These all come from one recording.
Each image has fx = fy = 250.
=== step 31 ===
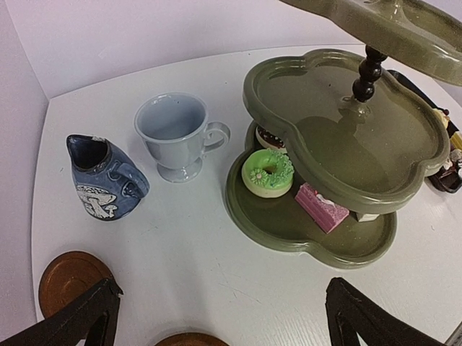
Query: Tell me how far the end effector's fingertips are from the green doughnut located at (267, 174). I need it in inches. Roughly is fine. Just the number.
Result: 9
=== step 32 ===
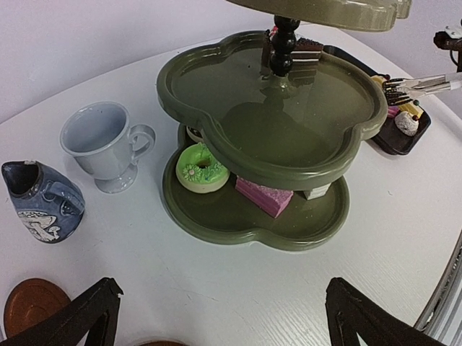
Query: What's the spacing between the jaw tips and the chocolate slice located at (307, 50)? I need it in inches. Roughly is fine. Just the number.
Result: 11
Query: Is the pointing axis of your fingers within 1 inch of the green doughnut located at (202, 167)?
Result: nope
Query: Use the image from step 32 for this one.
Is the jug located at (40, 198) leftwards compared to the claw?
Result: yep
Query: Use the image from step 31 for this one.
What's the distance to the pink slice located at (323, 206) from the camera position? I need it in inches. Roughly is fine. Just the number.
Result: 11
